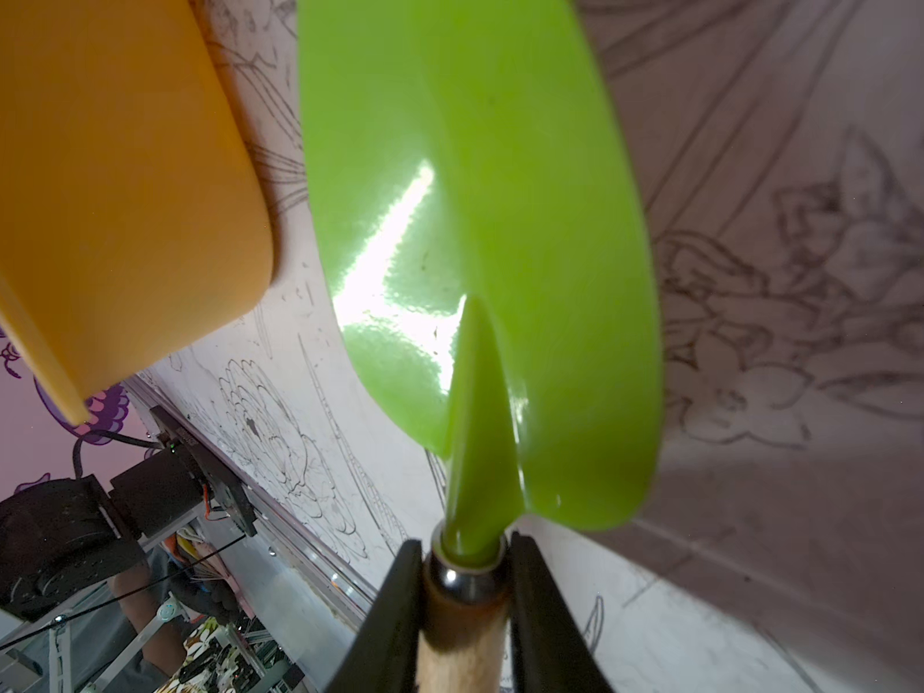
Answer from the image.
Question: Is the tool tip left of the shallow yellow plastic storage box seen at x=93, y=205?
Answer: No.

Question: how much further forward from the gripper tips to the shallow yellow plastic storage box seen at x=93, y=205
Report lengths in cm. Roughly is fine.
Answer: Close to 3 centimeters.

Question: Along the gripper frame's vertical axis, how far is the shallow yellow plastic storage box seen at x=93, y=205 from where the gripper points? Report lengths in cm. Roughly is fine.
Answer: You'd move 7 centimeters up.

